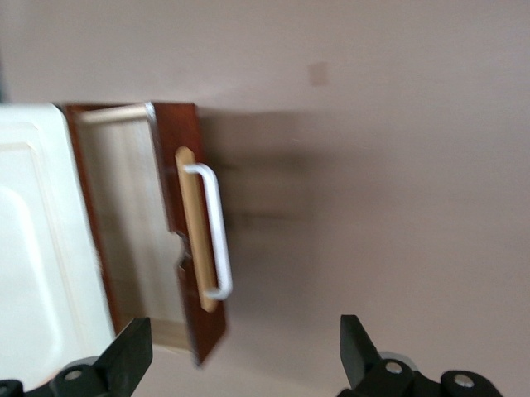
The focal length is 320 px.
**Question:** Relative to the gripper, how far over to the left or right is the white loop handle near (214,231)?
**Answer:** For the white loop handle near (214,231): 5.1 cm to the left.

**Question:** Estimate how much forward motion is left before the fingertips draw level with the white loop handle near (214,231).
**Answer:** I'd say 22.3 cm.

